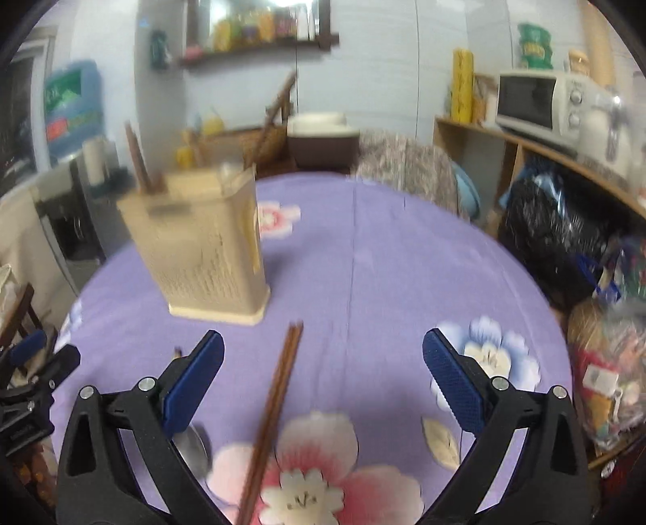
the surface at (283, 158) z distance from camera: 88.0 centimetres
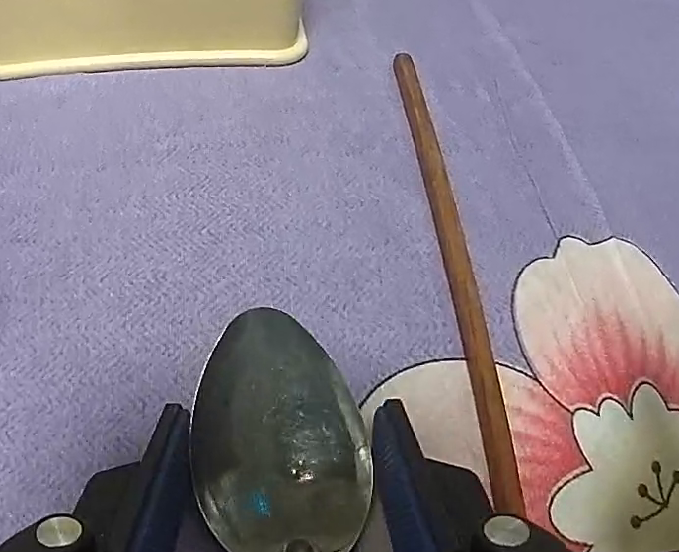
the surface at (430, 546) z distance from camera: 7.8 centimetres
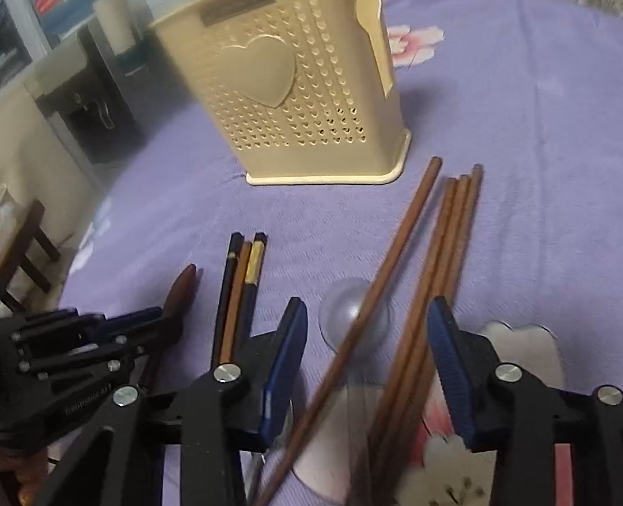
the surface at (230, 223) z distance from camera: 26.6 centimetres
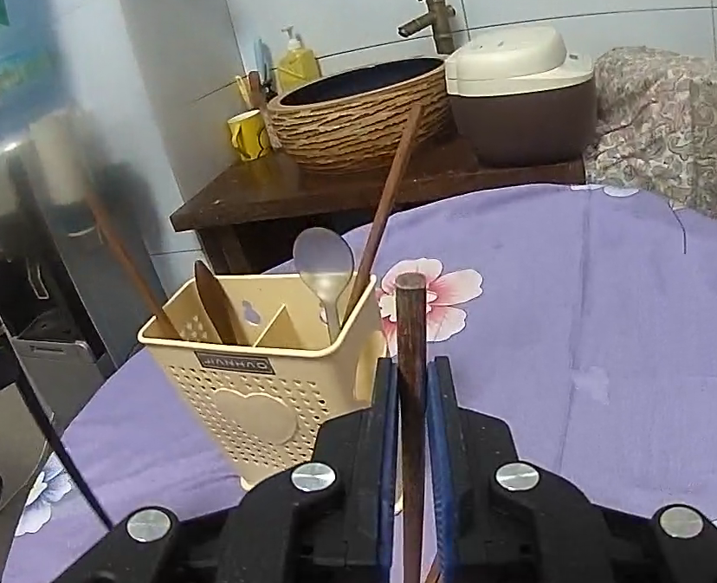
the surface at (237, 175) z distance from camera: 114.1 centimetres
